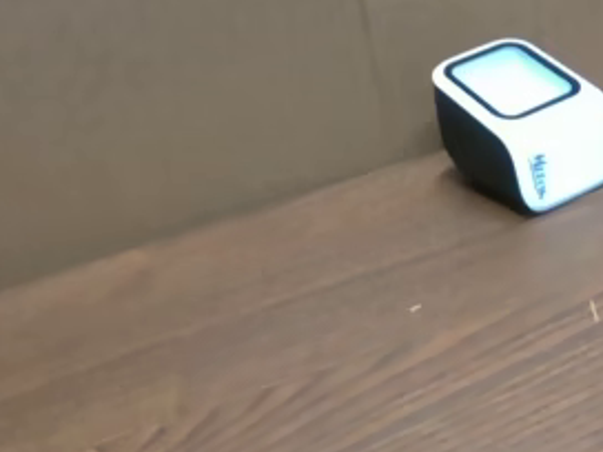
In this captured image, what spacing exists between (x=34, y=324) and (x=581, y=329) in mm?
396

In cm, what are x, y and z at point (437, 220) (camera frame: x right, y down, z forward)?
(10.1, -0.3, 53.0)

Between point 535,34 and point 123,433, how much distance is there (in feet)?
1.537

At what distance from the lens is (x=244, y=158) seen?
63.0 cm

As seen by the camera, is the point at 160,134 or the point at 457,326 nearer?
the point at 457,326

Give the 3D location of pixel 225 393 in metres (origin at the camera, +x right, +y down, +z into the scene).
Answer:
(-0.044, 0.096, 0.410)

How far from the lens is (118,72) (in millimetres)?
589

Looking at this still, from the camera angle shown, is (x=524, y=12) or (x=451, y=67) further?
(x=524, y=12)

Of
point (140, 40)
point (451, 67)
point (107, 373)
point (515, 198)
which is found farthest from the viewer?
point (140, 40)

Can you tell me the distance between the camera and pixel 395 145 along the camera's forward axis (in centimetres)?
64.4

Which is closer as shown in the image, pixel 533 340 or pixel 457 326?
pixel 533 340

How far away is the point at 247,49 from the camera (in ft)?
1.957

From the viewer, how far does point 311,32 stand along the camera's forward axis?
59.8 centimetres

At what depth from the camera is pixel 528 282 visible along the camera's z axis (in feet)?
1.401

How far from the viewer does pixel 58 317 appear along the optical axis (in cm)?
55.3

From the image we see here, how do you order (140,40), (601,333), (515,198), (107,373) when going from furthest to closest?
(140,40) → (515,198) → (107,373) → (601,333)

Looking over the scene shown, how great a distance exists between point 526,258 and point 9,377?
35.4cm

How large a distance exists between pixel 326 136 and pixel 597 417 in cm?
37.3

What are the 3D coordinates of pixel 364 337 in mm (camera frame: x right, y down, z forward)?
(38, 67, 423)

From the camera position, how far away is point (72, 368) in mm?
481

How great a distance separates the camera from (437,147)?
652 mm

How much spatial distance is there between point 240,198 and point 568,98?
0.938 ft

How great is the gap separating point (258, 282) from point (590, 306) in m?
0.229
